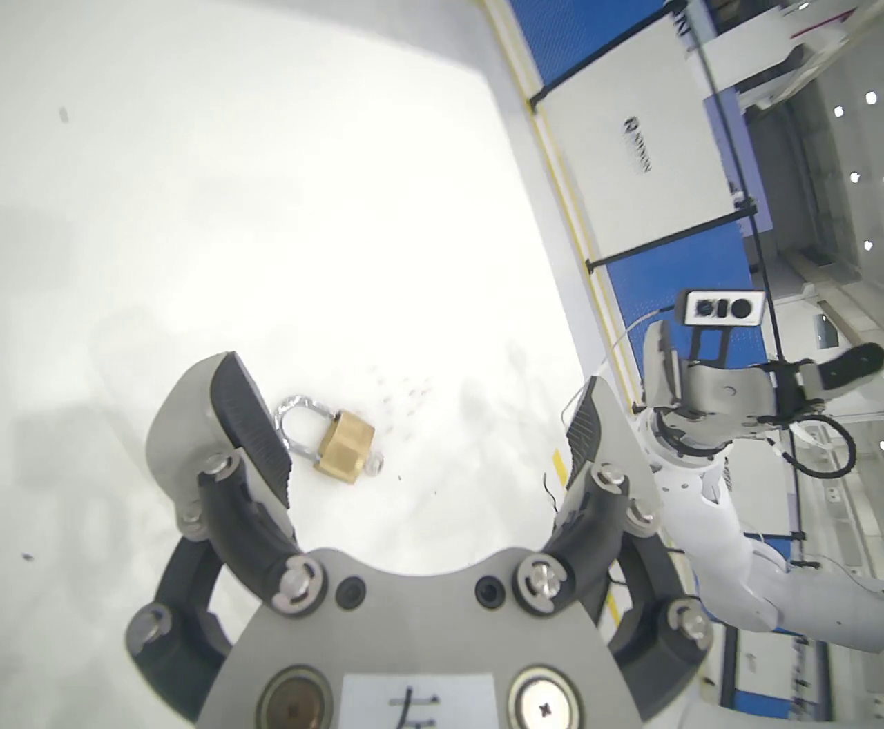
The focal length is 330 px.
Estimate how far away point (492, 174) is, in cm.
48.5
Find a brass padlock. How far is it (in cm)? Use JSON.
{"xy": [345, 454], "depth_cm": 23.7}
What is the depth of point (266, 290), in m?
0.226
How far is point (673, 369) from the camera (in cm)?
24.7
